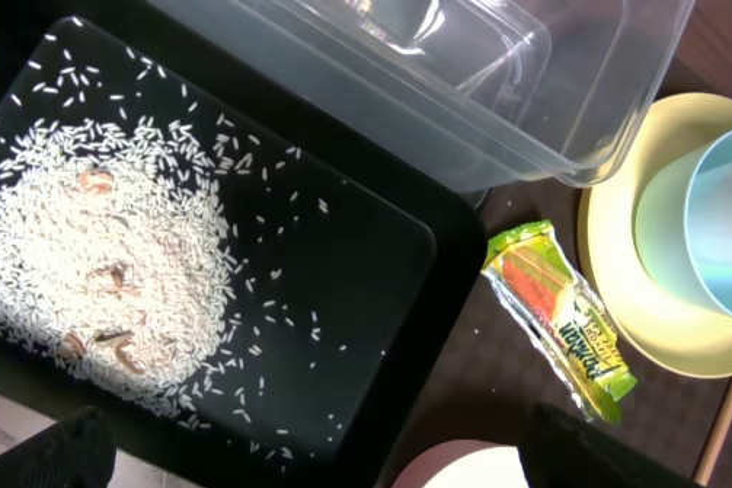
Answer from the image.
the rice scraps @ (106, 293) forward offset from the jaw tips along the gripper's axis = 145 mm
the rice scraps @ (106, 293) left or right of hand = left
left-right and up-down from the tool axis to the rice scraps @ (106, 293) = left: 108 mm, down: 52 mm
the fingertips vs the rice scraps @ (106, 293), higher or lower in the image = lower
